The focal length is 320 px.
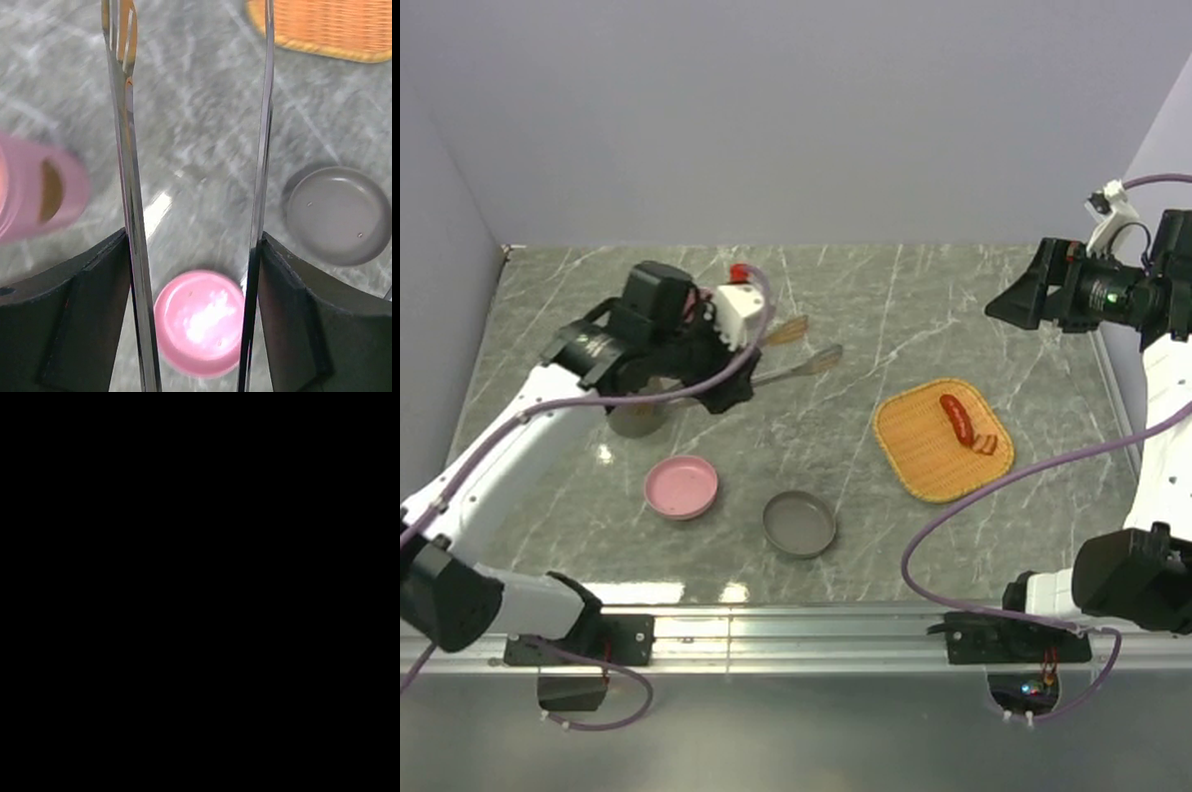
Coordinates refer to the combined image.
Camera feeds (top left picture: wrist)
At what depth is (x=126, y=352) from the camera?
37.9cm

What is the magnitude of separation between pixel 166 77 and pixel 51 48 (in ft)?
0.461

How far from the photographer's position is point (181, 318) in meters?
0.369

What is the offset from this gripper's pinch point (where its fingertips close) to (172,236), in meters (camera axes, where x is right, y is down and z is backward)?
(-0.026, 0.029, -0.227)

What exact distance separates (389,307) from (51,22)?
445 millimetres

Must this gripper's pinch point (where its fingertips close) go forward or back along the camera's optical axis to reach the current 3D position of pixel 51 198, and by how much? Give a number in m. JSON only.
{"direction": "forward", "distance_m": 0.145}

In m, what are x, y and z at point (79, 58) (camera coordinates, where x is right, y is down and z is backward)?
(-0.137, -0.162, -0.380)

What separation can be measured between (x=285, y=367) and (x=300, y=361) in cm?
1.6

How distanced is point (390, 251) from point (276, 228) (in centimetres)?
13.9

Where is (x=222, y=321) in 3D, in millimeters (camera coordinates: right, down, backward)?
(30, 143, -363)

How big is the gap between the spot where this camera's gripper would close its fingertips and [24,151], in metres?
0.191

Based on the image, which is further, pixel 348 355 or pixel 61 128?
pixel 61 128

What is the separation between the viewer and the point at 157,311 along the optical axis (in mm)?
362

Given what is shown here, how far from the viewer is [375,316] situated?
0.041 m

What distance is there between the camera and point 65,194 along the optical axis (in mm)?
321

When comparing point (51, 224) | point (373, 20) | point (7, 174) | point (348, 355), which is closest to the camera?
point (348, 355)

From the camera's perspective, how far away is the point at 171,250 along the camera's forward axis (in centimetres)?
37.6

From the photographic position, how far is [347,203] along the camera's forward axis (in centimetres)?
36.1

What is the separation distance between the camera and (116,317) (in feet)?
0.395

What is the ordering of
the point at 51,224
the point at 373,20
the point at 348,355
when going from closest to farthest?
1. the point at 348,355
2. the point at 51,224
3. the point at 373,20

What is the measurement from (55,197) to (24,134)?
133 mm

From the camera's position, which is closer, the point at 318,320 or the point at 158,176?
the point at 318,320

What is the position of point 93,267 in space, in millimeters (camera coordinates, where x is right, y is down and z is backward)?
(-31, 22, -97)

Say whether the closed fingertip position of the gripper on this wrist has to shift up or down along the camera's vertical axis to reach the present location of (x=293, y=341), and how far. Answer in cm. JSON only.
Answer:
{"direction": "down", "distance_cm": 1.9}

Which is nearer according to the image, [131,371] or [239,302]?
[239,302]

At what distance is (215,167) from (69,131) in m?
0.176

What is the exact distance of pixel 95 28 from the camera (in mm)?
380
